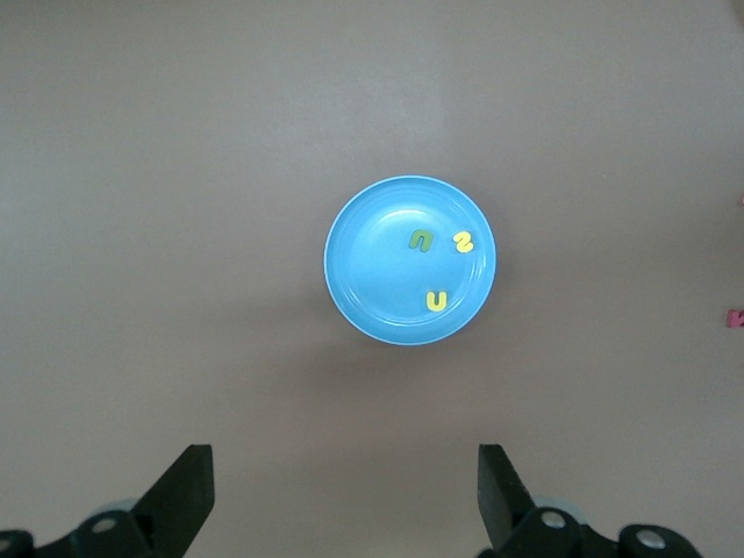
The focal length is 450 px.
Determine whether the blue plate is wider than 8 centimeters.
Yes
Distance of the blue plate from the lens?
The camera is 53.4 centimeters from the blue plate.
